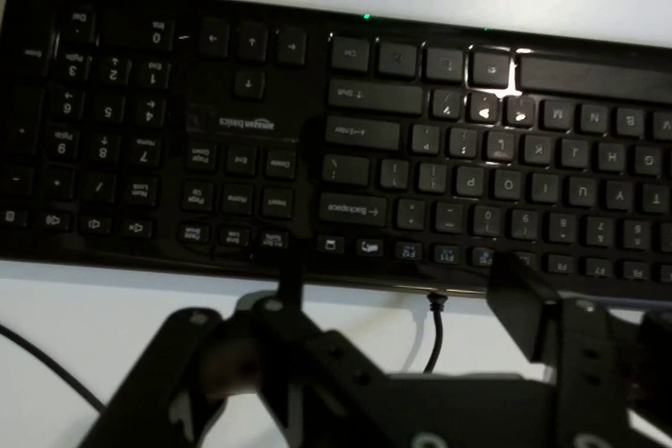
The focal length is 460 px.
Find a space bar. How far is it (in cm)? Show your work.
Pixel: (612, 80)
Edges: (611, 98), (614, 67)
Span in pixels = √((614 - 611)² + (98 - 67)²) = 31 px
Actual span ≈ 1.6 cm
Depth = focal length · actual span / span in pixels = 460 · 1.6 / 31 = 23.7 cm
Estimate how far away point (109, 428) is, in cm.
8.1
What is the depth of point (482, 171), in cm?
22.4
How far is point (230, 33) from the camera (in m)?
0.22
